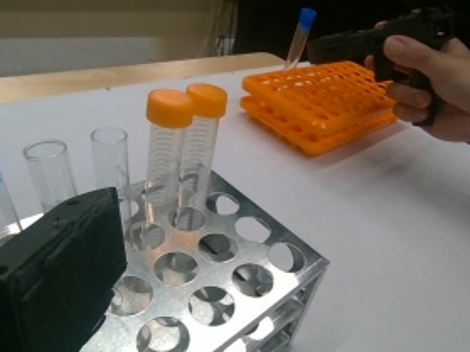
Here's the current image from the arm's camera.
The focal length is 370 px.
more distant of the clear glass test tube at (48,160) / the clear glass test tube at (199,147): clear glass test tube at (199,147)
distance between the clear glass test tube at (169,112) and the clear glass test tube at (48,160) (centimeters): 5.1
